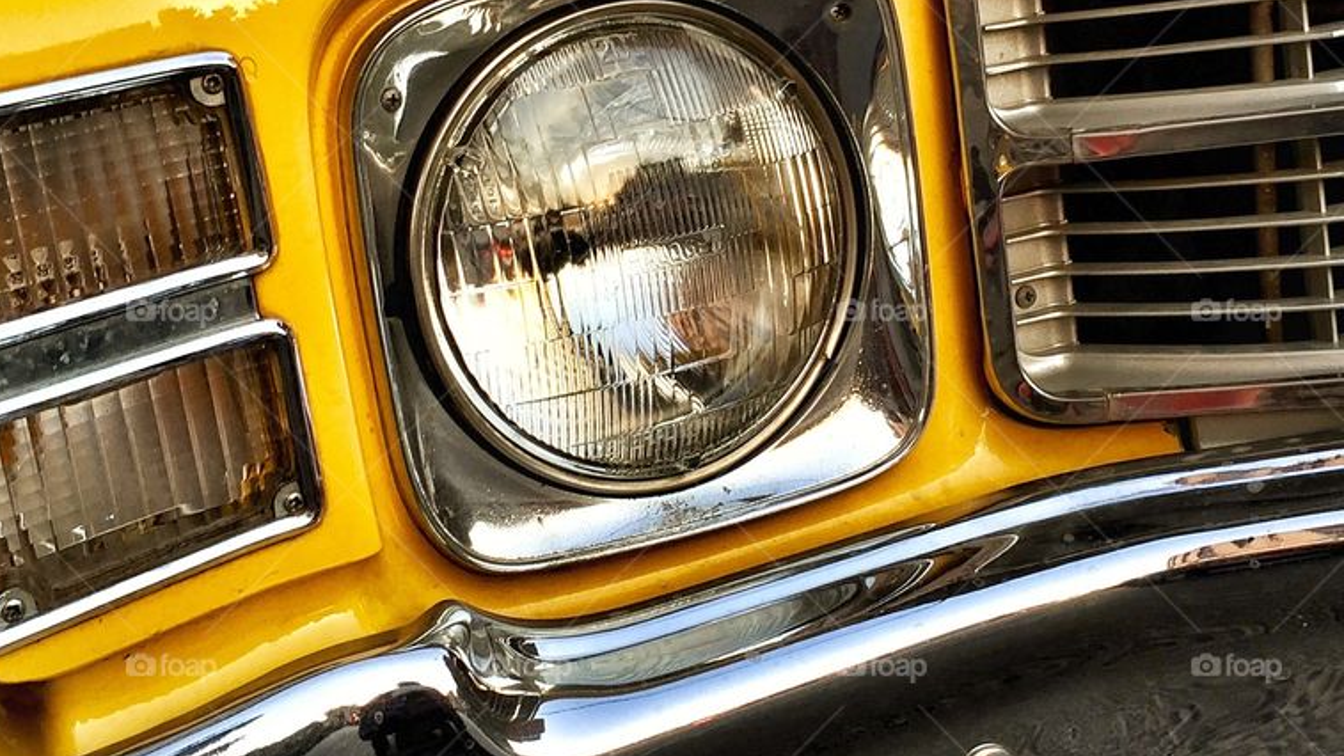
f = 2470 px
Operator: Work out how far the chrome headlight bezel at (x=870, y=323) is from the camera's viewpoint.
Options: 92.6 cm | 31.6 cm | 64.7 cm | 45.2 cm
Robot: 92.6 cm
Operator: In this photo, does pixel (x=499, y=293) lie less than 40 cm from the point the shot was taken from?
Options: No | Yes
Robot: No
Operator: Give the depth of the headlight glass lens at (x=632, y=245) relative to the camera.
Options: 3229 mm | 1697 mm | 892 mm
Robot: 892 mm
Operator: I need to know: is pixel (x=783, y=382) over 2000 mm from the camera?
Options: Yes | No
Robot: No
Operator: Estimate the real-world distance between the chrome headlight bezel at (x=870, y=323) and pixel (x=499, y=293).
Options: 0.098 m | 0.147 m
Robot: 0.147 m
